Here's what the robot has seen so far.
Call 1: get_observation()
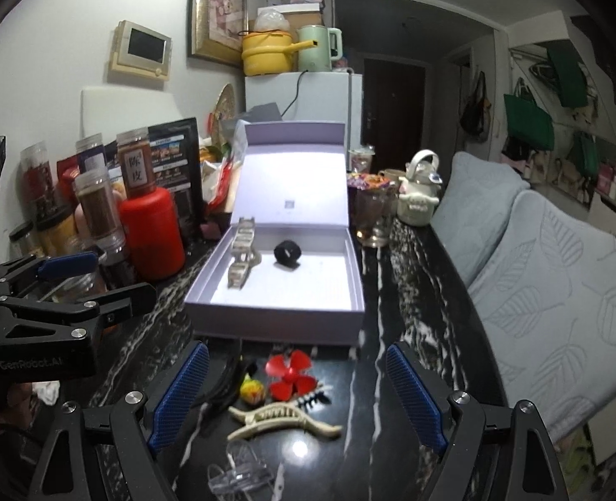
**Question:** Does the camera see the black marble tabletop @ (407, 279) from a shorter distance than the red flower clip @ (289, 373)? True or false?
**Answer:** False

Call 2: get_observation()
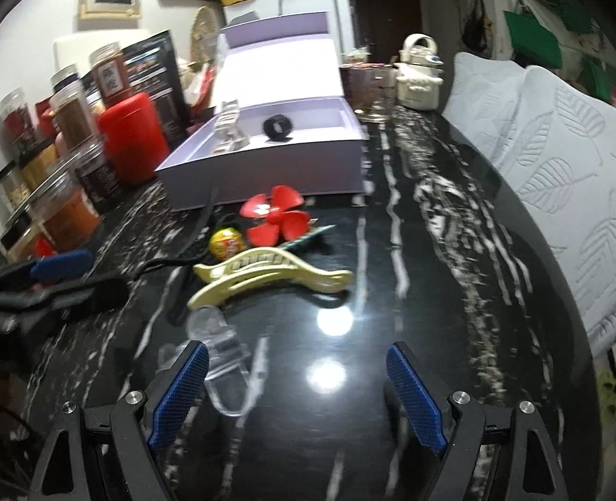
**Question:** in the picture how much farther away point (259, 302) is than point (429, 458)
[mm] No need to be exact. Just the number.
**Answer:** 84

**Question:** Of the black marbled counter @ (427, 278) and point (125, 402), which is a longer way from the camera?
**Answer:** black marbled counter @ (427, 278)

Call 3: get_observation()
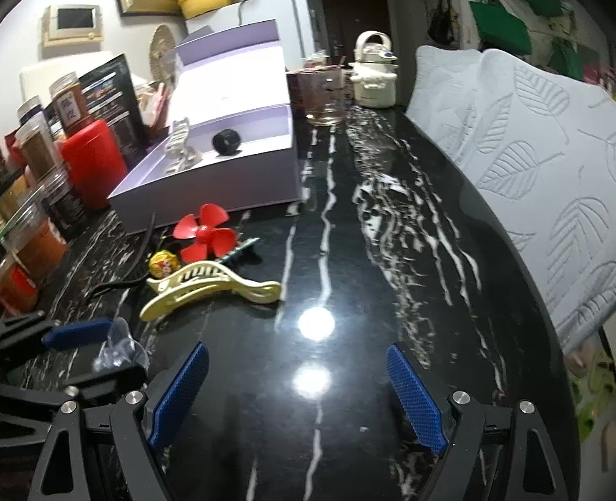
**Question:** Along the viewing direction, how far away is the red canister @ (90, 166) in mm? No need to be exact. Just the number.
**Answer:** 297

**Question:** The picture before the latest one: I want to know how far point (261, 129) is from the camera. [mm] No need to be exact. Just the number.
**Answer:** 414

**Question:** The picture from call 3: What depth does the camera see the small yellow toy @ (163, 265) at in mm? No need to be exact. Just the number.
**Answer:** 184

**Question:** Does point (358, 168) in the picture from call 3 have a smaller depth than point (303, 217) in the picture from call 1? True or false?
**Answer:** True

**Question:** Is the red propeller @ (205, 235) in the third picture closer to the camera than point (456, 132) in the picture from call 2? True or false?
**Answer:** True

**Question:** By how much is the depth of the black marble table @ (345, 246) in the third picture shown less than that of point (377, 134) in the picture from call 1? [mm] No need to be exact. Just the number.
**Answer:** 3301

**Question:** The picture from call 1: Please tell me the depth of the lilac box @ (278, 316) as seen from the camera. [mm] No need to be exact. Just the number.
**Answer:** 290

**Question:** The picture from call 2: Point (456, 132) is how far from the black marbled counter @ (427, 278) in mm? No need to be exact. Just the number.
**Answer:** 396

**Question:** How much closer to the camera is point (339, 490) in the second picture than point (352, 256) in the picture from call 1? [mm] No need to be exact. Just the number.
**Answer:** 321

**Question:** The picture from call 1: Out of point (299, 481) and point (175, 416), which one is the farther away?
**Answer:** point (299, 481)

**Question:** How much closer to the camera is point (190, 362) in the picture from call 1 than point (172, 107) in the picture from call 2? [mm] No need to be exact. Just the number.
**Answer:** 312

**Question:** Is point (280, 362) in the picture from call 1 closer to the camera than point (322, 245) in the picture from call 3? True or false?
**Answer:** False

